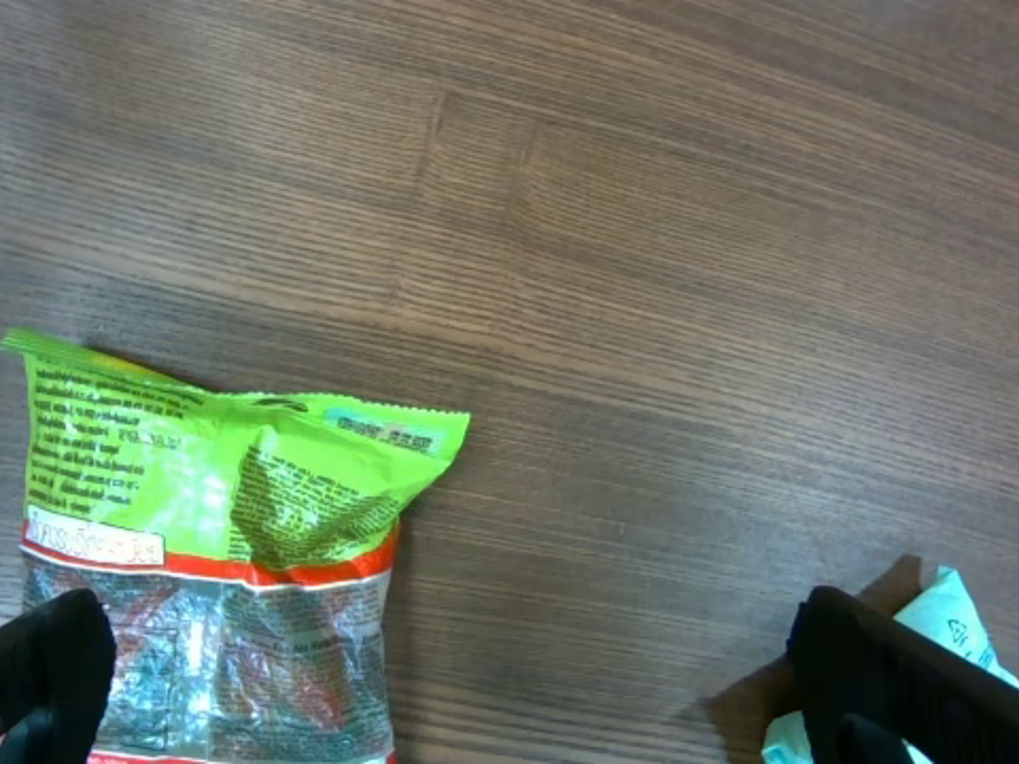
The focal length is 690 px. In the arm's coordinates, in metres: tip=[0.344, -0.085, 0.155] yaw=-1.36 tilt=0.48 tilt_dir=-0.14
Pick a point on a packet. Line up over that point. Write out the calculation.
Packet: pixel (215, 499)
Spot straight below the gripper: (380, 481)
Gap right in the image ≈ -0.052 m
Gap up in the image ≈ -0.003 m
Image right, in the arm's axes = (cos(yaw), sin(yaw)) = (cos(-1.36), sin(-1.36)) = (0.209, -0.978)
Image up, in the arm's axes = (-sin(yaw), cos(yaw)) = (0.978, 0.209)
Move = gap right × image right + gap up × image up = -0.052 × (0.209, -0.978) + (-0.003) × (0.978, 0.209) = (-0.014, 0.050) m
New position = tip + move = (0.344, -0.085) + (-0.014, 0.050) = (0.330, -0.035) m
Length of the move = √((-0.014)² + 0.050²) = 0.052 m
Lined up before moving (within 0.02 m)? 0.052 ≥ 0.02, so no
